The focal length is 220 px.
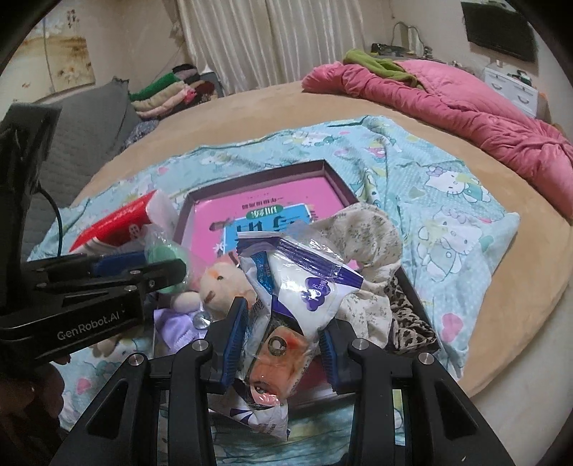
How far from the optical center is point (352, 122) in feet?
1.67

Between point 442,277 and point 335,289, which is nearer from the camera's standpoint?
point 335,289

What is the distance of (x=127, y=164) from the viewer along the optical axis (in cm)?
68.5

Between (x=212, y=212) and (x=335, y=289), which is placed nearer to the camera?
(x=335, y=289)

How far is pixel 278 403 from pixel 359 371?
4.4cm

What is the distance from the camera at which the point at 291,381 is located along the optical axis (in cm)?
8.8

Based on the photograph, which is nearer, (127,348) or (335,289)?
(335,289)

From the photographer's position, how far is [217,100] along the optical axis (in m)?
1.31

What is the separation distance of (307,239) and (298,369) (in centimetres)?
6.3

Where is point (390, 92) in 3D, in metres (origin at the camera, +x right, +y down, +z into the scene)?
(0.374, -0.532, 0.566)

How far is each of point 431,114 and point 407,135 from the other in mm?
219

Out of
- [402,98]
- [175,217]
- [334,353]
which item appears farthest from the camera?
[402,98]

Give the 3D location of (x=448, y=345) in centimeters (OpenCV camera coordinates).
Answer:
(12.5, 7.5, 11.9)

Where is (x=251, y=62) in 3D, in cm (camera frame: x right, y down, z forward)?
(-37.2, -216.7, 193.2)

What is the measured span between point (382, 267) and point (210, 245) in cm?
20.9

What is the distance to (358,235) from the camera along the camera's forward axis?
0.430ft

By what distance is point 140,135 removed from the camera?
107.1 centimetres

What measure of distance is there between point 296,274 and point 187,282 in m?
0.10

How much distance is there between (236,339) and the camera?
8.6 centimetres

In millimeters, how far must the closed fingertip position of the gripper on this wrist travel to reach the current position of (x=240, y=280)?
35

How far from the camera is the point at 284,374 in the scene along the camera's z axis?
88 mm

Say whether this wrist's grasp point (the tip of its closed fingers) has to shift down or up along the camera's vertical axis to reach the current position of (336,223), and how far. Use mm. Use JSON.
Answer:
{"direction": "up", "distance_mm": 50}

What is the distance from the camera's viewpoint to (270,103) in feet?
2.78

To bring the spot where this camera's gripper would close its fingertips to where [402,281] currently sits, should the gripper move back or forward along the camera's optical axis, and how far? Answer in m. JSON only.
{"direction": "forward", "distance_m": 0.038}

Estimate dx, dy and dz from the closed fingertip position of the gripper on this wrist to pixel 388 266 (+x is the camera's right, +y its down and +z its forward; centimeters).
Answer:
(6.8, -2.2, 0.5)

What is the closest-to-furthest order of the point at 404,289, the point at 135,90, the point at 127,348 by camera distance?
1. the point at 404,289
2. the point at 127,348
3. the point at 135,90

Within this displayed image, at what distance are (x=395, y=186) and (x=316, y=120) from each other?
400mm
